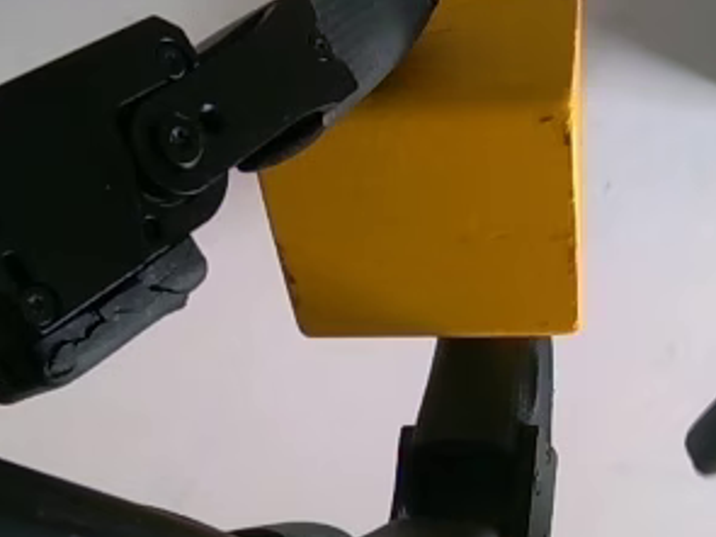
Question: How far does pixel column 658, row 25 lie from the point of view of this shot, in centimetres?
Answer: 29.7

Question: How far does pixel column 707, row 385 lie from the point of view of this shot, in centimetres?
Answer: 43.7

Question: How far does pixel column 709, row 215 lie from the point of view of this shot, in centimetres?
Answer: 35.7

